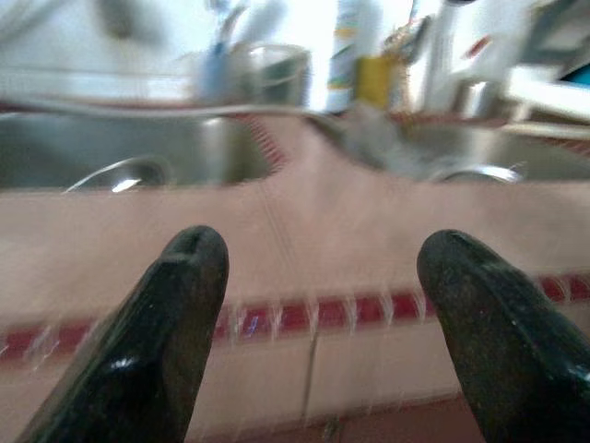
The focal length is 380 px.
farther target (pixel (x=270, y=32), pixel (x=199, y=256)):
pixel (x=270, y=32)
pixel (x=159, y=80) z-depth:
62.0 cm
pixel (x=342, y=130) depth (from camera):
61.5 cm
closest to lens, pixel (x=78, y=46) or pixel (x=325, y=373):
pixel (x=325, y=373)
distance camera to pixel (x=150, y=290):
6.9 cm
